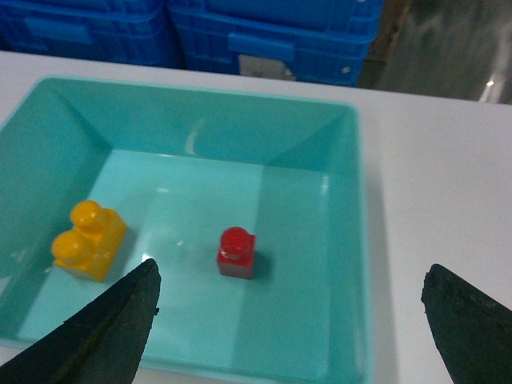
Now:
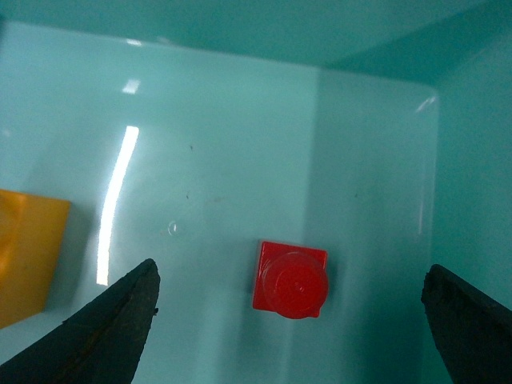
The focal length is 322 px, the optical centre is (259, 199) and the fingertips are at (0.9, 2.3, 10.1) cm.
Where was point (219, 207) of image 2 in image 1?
[206, 230]
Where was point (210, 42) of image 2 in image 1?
[209, 154]
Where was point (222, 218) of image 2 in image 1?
[208, 236]
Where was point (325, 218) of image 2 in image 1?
[264, 235]
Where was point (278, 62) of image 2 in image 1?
[242, 163]
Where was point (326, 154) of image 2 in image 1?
[265, 204]
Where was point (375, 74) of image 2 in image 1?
[291, 167]
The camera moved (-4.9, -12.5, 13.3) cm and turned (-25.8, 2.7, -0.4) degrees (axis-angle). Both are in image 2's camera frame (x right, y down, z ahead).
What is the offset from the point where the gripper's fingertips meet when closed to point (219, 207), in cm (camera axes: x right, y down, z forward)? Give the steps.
In image 1: (206, 230)
Lens distortion: small
Without the rotation = (206, 230) rotated by (25.8, -2.7, 0.4) degrees = (187, 79)
Parallax in y = 79 − 207 = -128 px
Pixels from centre = 79 − 199 = -120 px
Depth = (focal length × move down − pixels from centre × move ahead) ÷ parallax = (322 × (-12.5) − (-120) × 13.3) ÷ (-128) = (-4025 − (-1596)) ÷ (-128) = -2429 ÷ (-128) = 19.0 cm
Right of the camera = (x − centre x) × depth ÷ focal length = (219 − 259) × 19.0 ÷ 322 = -2.4 cm
Down from the camera = (y − centre y) × depth ÷ focal length = (207 − 199) × 19.0 ÷ 322 = 0.5 cm
Offset = (right, down, depth) − fingertips = (-2.4, 0.5, 19.0) − (0.9, 2.3, 10.1) = (-3.3, -1.8, 8.9) cm
Between the fingers? no
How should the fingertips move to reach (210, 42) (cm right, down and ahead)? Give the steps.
In image 1: (209, 154)
Lens distortion: small
Without the rotation = (209, 154) rotated by (25.8, -2.7, 0.4) degrees = (183, -18)
Parallax in y = -18 − 42 = -60 px
Pixels from centre = -18 − 199 = -217 px
Depth = (focal length × move down − pixels from centre × move ahead) ÷ parallax = (322 × (-12.5) − (-217) × 13.3) ÷ (-60) = (-4025 − (-2886.1)) ÷ (-60) = -1138.9 ÷ (-60) = 19.0 cm
Right of the camera = (x − centre x) × depth ÷ focal length = (210 − 259) × 19.0 ÷ 322 = -2.9 cm
Down from the camera = (y − centre y) × depth ÷ focal length = (42 − 199) × 19.0 ÷ 322 = -9.3 cm
Offset = (right, down, depth) − fingertips = (-2.9, -9.3, 19.0) − (0.9, 2.3, 10.1) = (-3.8, -11.6, 8.9) cm
Between the fingers? no
